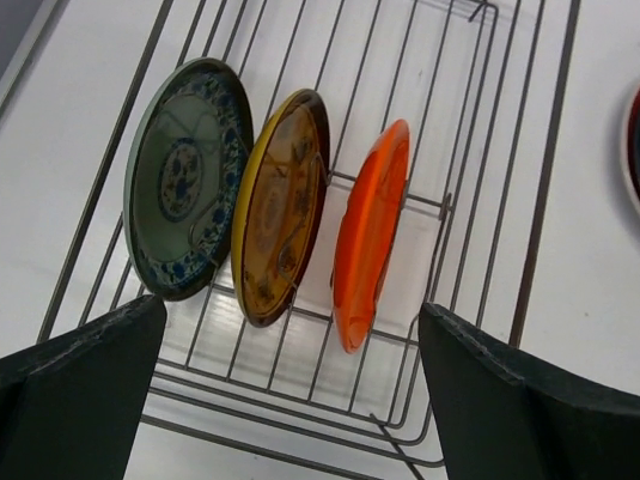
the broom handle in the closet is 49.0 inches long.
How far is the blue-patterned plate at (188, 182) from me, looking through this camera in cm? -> 30.1
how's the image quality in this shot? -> it's fairly clear but a bit soft, with even, bright lighting.
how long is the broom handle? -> 49.0 inches
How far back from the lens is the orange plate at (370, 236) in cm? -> 25.8
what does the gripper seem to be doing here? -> it seems to be loading or unloading dishes at a wire rack.
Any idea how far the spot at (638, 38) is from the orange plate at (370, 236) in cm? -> 38.9
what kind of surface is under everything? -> a plain white surface
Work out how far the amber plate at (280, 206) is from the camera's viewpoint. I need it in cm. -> 31.1
